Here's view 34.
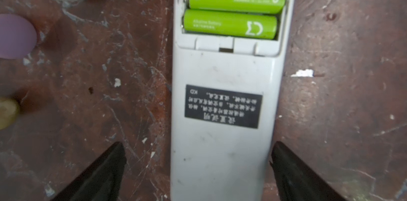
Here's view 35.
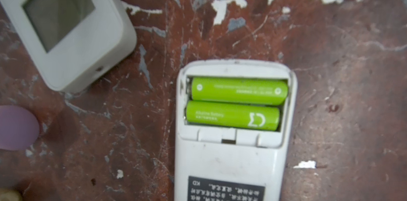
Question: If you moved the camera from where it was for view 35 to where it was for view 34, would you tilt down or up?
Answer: down

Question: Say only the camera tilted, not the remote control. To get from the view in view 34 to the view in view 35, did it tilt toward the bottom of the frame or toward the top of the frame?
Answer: toward the top of the frame

